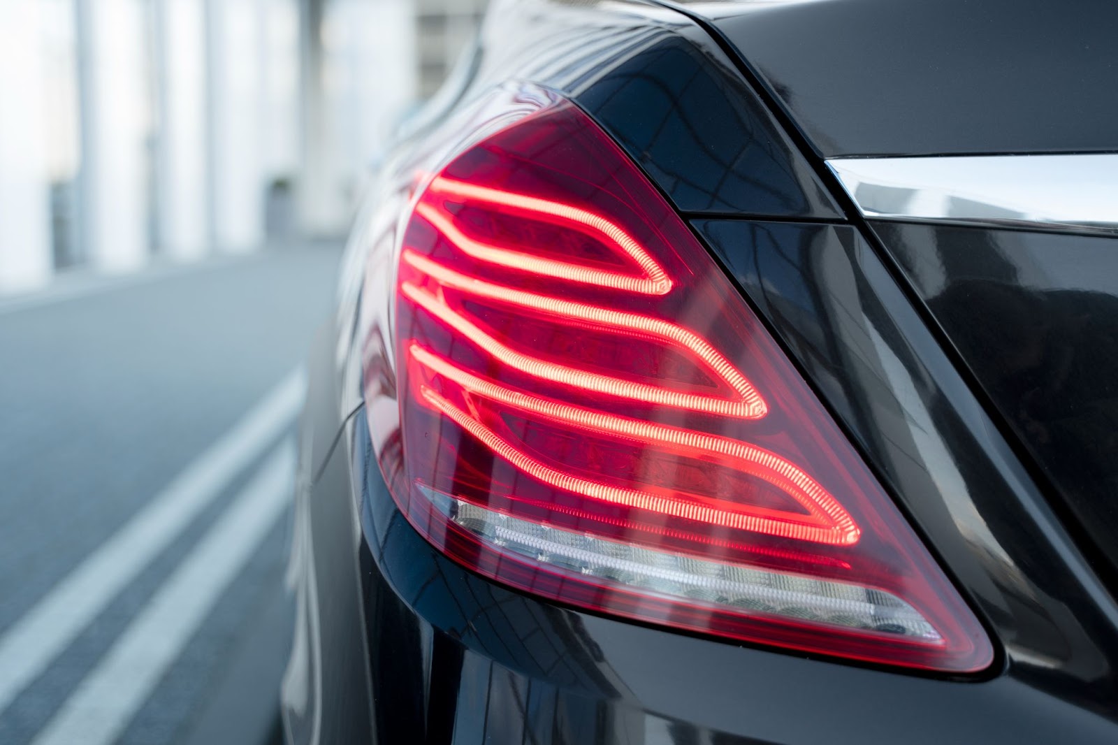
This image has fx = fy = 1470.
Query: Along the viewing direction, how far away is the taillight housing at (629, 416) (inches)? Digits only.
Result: 35
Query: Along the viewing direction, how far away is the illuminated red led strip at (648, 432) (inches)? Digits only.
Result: 35
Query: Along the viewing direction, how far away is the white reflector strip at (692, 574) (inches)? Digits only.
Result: 35
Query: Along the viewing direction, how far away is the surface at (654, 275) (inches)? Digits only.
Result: 35
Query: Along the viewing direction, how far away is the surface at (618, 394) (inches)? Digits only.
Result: 35
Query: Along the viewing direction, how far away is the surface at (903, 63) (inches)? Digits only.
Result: 34
